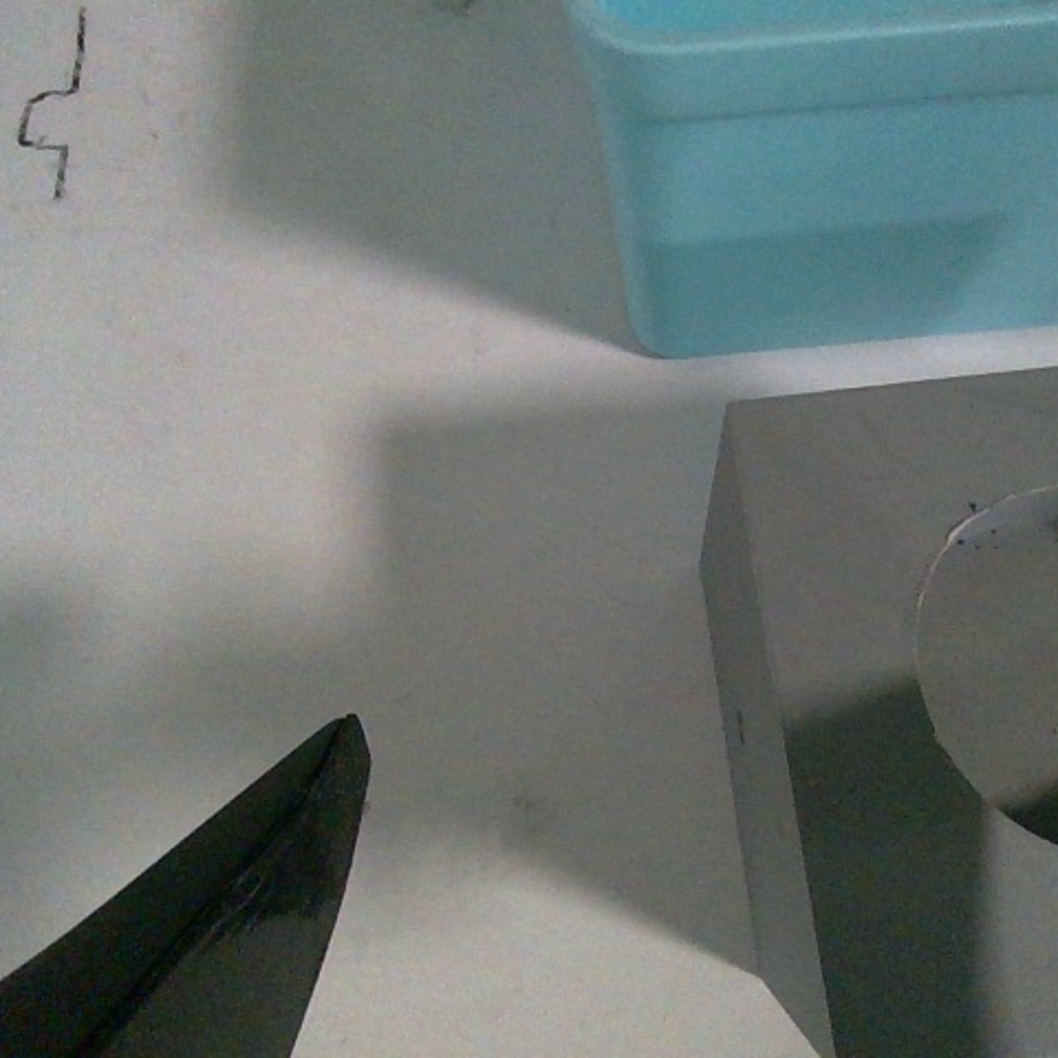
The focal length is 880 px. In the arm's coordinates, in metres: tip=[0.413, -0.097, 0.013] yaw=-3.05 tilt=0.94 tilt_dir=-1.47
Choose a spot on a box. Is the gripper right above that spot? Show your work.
Box: pixel (836, 170)
Spot straight below the gripper: (663, 820)
Error right in the picture ≈ 0.026 m
Error up in the picture ≈ 0.100 m
Picture right, in the arm's axes = (cos(yaw), sin(yaw)) = (cos(-3.05), sin(-3.05)) = (-0.996, -0.091)
Picture up, in the arm's axes = (-sin(yaw), cos(yaw)) = (0.091, -0.996)
Move = error right × picture right + error up × picture up = 0.026 × (-0.996, -0.091) + 0.100 × (0.091, -0.996) = (-0.017, -0.102) m
Goal = tip + move = (0.413, -0.097) + (-0.017, -0.102) = (0.396, -0.199) m
Length of the move = √((-0.017)² + (-0.102)²) = 0.103 m
Lined up (within 0.02 m)? 0.103 ≥ 0.02, so no
